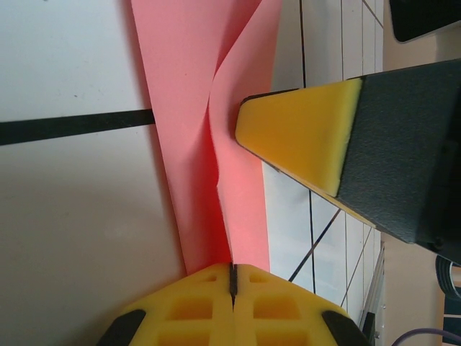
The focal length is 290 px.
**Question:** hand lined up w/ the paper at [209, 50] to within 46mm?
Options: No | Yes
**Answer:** No

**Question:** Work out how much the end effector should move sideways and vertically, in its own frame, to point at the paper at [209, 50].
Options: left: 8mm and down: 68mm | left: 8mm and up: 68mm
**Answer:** left: 8mm and up: 68mm

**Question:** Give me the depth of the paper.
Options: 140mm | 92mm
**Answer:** 92mm

